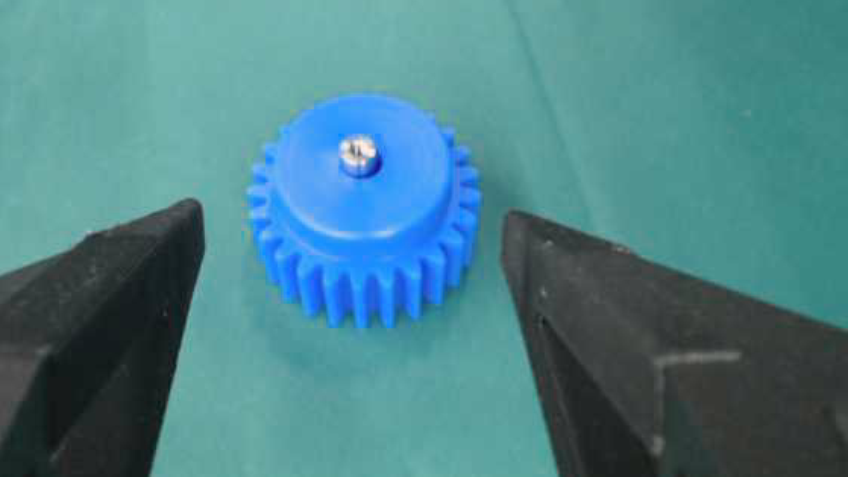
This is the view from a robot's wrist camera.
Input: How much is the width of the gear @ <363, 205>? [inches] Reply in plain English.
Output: The gear @ <363, 205> is approximately 3.0in in width.
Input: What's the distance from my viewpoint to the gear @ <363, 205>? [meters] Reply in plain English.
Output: The gear @ <363, 205> has a depth from the camera of 0.309m.
